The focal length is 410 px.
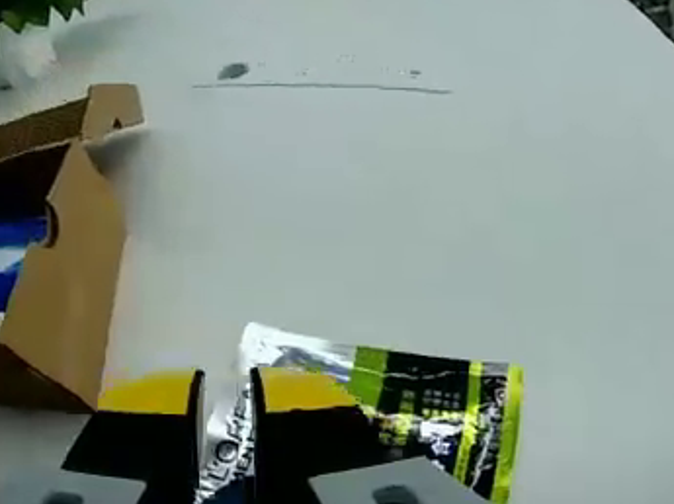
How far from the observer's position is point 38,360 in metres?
0.153

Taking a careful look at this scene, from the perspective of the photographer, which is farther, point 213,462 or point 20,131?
point 20,131

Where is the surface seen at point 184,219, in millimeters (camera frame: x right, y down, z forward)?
(-115, -23, 296)

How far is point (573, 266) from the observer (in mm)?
249

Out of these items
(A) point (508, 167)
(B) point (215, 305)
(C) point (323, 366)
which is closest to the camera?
(C) point (323, 366)

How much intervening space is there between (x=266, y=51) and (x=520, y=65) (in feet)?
1.030

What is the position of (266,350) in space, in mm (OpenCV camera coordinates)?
(-38, 57, 228)

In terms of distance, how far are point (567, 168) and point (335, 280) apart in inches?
8.59

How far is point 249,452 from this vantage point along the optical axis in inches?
7.59

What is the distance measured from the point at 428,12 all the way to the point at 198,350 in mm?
532

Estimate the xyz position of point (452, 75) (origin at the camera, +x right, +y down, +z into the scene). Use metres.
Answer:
(0.131, -0.178, 0.398)

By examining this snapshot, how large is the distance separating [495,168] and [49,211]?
0.314m

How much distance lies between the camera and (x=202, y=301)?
25.1cm

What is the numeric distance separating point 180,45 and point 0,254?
1.428 feet

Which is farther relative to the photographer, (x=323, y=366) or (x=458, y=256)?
(x=458, y=256)

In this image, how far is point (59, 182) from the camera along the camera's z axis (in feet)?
0.637

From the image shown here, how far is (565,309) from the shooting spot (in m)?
0.232

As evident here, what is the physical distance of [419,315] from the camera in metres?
0.240

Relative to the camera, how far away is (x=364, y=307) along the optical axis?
24.5 centimetres

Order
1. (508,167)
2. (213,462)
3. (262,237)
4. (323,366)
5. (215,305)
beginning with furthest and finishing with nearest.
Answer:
(508,167), (262,237), (215,305), (323,366), (213,462)

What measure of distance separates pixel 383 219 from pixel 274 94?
0.201m

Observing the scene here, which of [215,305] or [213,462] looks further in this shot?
[215,305]

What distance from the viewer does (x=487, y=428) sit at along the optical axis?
0.191 meters
